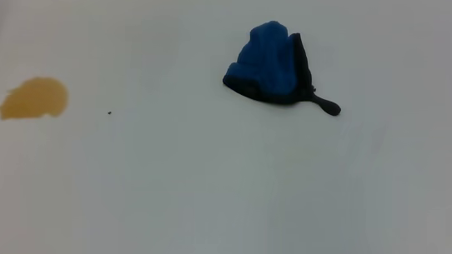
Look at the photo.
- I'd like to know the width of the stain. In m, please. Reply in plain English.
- The stain is approximately 0.077 metres in width.
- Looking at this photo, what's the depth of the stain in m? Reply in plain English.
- The camera sees the stain at a depth of 0.610 metres.
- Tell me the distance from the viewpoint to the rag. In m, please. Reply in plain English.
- The rag sits 0.599 metres from the camera.
